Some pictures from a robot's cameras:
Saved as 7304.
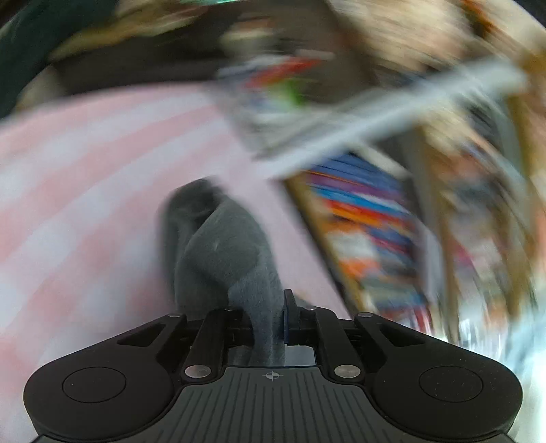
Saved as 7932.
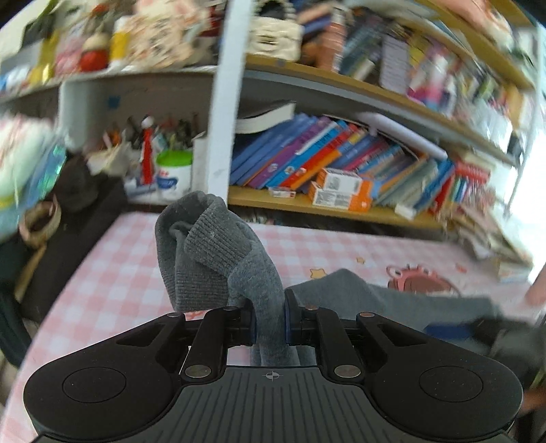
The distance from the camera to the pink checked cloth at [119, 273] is 32.2 cm.
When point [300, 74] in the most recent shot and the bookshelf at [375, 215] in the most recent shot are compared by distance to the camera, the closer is point [300, 74] in the most recent shot.
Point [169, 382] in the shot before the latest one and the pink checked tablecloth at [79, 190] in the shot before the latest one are 16.0 cm apart.
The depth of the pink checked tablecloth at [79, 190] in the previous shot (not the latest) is 14.1 cm.
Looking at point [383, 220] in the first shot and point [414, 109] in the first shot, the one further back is point [383, 220] in the first shot.
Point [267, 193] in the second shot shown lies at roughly 56.5 cm from the camera.
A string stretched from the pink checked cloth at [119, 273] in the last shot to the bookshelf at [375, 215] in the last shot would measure 54.2 cm.
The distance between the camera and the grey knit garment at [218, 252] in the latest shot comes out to 13.4 cm.
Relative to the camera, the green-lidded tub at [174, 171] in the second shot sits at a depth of 50.2 cm.
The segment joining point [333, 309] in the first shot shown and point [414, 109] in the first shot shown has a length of 44.7 cm.
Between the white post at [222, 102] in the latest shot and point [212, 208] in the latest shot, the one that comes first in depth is point [212, 208] in the latest shot.
